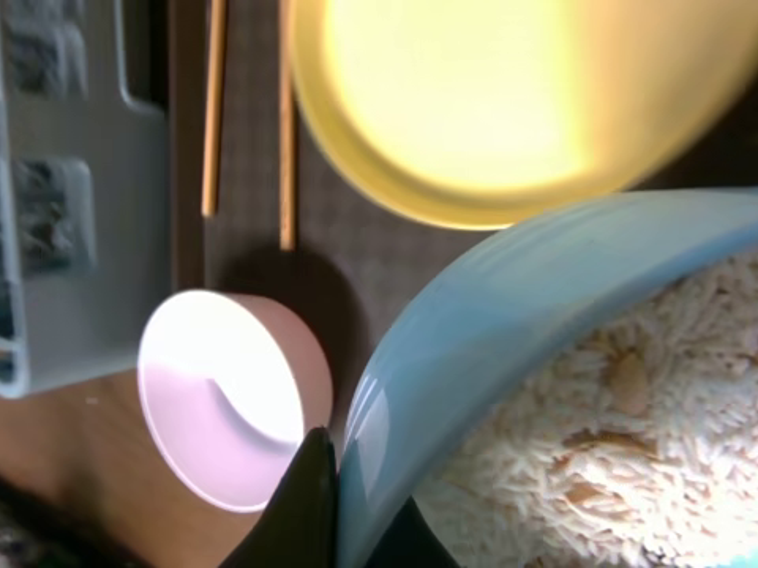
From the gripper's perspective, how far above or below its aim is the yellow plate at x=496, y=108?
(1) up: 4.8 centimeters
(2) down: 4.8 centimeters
(1) up: 4.8 centimeters

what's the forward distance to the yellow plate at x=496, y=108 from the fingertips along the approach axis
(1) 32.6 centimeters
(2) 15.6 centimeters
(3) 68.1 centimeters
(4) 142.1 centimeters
(2) 15.6 centimeters

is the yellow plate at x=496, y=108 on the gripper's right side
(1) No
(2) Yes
(2) Yes

